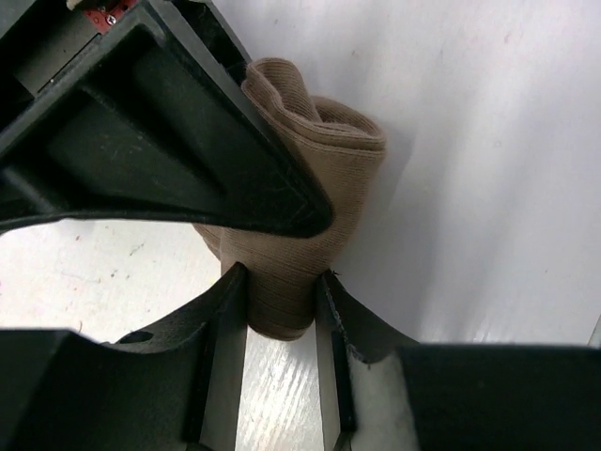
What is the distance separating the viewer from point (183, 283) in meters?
0.181

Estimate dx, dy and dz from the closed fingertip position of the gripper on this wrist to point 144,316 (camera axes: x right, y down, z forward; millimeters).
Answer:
(-73, 28, 38)

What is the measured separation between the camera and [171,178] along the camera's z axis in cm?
10.8

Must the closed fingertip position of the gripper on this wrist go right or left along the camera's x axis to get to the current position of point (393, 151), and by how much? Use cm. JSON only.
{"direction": "right", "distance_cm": 4.5}

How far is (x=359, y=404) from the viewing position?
0.053 m

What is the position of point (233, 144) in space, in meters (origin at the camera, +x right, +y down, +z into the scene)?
(-0.018, -0.023, 0.102)

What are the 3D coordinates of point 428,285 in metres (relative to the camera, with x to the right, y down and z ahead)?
(0.051, 0.023, 0.146)

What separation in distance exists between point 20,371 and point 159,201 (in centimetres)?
8.6

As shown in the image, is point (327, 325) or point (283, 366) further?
point (283, 366)

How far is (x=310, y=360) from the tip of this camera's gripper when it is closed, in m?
0.042

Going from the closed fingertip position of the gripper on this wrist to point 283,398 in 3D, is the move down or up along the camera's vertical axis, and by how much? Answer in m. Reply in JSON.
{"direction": "down", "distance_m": 0.058}

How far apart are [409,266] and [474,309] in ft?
0.094

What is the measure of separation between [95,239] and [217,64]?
0.473ft

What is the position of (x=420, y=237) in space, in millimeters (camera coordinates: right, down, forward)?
(49, 4, 147)

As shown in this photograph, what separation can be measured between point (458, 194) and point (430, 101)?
0.039 m

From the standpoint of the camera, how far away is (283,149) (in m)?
0.110

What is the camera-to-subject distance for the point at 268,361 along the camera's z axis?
166 millimetres

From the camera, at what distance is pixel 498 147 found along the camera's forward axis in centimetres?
14.0

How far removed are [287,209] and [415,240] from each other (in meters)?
0.061

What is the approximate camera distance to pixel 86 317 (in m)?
0.199

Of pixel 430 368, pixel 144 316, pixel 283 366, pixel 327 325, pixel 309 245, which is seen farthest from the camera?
pixel 144 316

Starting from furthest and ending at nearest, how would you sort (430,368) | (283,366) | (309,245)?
(283,366), (309,245), (430,368)

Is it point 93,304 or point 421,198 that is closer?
point 421,198

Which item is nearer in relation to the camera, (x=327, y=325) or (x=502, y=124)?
(x=327, y=325)

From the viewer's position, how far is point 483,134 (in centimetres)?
14.1

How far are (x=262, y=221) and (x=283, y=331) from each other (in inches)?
1.69

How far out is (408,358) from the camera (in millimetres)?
33
